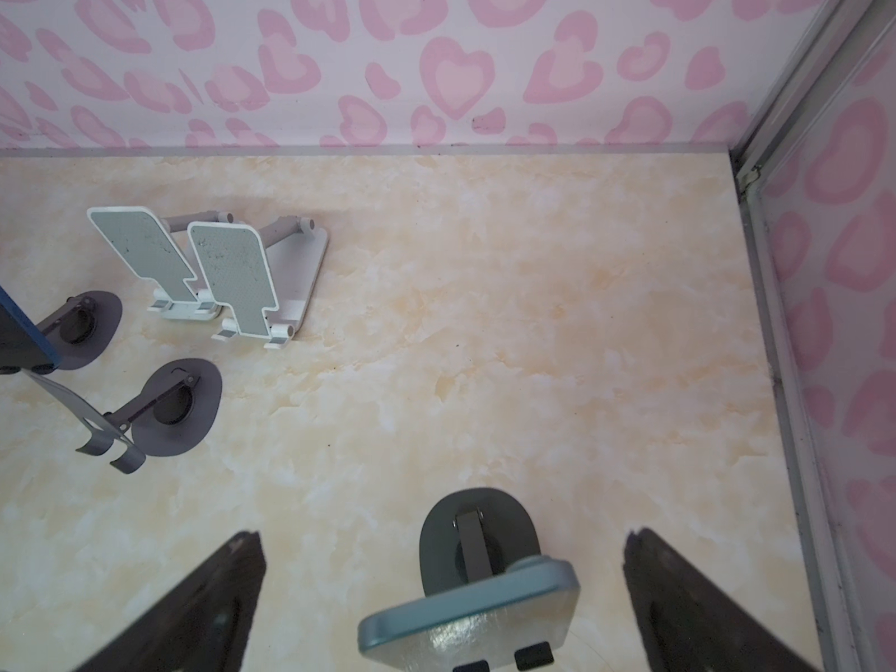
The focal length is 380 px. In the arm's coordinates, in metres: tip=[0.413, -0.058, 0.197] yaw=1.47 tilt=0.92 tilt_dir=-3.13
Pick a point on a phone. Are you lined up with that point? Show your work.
Phone: at (473, 619)
Going straight down, the gripper lands at: (474, 537)
Offset right in the image ~ 0.007 m
Offset up in the image ~ -0.017 m
Image right, in the arm's axes = (cos(yaw), sin(yaw)) = (cos(1.47), sin(1.47)) = (0.101, 0.995)
Image up, in the arm's axes = (-sin(yaw), cos(yaw)) = (-0.995, 0.101)
Move = offset right * image right + offset up * image up = 0.007 * (0.101, 0.995) + (-0.017) * (-0.995, 0.101) = (0.018, 0.005) m
Goal = tip + move = (0.413, -0.058) + (0.018, 0.005) = (0.431, -0.053) m
Length of the move = sqrt(0.018**2 + 0.005**2) = 0.019 m
Lined up (within 0.02 m)? 0.019 < 0.02, so yes
